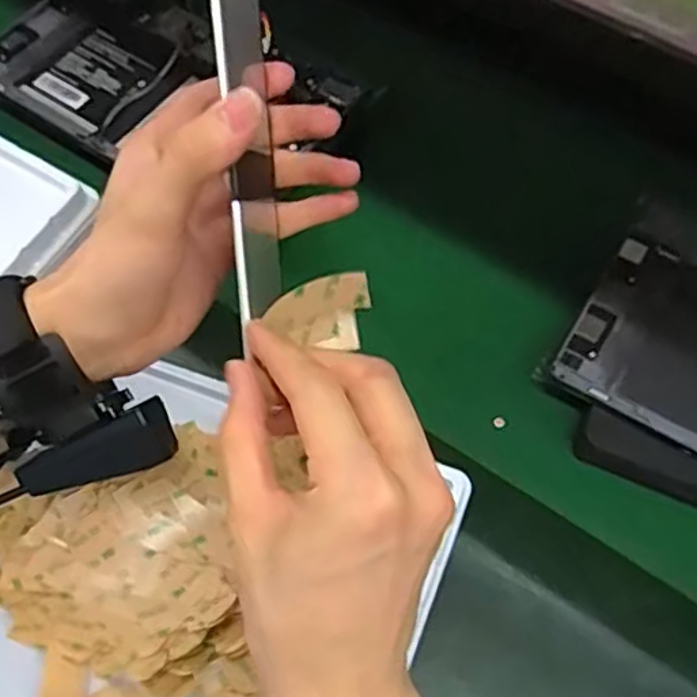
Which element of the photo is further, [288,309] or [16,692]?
[16,692]

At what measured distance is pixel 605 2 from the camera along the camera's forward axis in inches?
23.63

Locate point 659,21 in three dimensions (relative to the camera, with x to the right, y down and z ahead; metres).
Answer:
(0.235, -0.246, 0.599)

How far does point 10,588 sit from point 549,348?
333 millimetres

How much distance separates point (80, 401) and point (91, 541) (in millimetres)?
95

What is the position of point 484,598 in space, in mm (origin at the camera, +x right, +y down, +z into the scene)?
(73, 135, 402)

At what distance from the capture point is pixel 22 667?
40.2 centimetres

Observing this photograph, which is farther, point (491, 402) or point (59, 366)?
point (491, 402)

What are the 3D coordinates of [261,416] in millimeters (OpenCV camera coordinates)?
(-33, 26, 285)

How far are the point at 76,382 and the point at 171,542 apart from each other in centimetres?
11.8

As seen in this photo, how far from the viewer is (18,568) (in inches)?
15.03

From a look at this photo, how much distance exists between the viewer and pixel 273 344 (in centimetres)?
27.9

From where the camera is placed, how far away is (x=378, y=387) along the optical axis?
27.1 cm

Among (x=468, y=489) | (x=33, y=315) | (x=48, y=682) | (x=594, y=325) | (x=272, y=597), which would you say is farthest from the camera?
(x=594, y=325)

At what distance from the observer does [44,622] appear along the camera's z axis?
14.91 inches

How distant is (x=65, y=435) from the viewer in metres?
0.340

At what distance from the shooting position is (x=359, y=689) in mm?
251

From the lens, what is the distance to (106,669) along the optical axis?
1.178 ft

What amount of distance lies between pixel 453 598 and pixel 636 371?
0.178 meters

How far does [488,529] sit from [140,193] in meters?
0.259

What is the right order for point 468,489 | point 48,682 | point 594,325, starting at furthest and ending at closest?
point 594,325 → point 468,489 → point 48,682

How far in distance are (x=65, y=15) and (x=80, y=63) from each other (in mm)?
54

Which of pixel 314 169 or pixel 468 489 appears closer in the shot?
pixel 314 169
